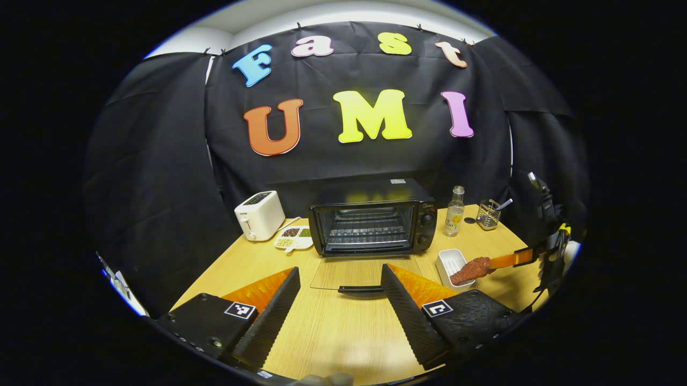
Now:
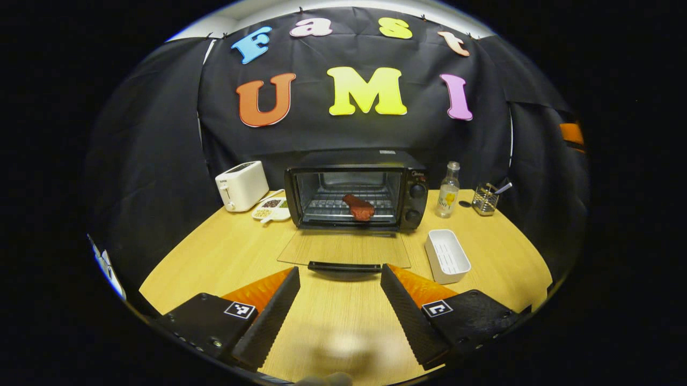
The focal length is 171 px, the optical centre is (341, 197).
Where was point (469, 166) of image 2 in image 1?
[472, 182]
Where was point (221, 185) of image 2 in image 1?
[241, 217]
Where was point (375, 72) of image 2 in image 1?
[380, 95]
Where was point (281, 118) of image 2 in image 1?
[292, 147]
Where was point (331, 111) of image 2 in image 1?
[341, 139]
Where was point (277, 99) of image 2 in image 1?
[286, 127]
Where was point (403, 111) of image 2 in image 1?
[409, 135]
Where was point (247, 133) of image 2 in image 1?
[260, 162]
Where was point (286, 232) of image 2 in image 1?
[310, 261]
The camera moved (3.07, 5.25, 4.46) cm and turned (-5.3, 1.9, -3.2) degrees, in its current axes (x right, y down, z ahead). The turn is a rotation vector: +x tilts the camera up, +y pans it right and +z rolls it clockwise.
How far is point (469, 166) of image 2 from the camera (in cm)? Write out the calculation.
In image 1: (472, 182)
Lens distortion: too large to triangulate
Depth ≈ 64.7 cm
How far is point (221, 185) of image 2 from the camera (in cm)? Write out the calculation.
In image 1: (241, 217)
Lens distortion: too large to triangulate
Depth ≈ 46.0 cm
